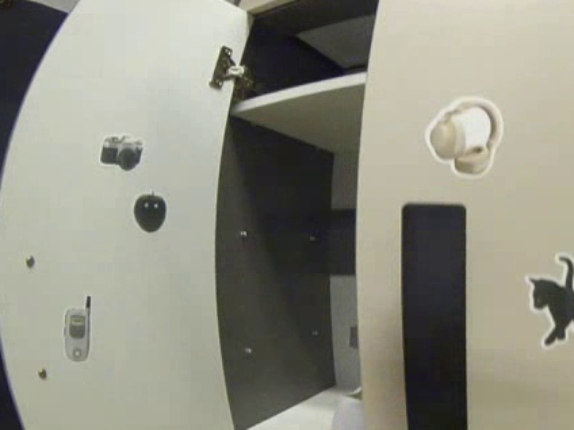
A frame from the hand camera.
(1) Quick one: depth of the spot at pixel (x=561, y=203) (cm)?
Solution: 25.5 cm
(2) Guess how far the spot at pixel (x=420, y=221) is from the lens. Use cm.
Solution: 29.1 cm
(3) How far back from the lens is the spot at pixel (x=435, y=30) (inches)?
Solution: 12.7 in
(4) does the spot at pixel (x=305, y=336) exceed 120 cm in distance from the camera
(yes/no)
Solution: no
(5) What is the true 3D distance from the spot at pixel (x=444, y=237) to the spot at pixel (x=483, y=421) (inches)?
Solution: 6.2 in
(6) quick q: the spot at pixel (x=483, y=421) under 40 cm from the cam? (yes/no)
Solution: yes
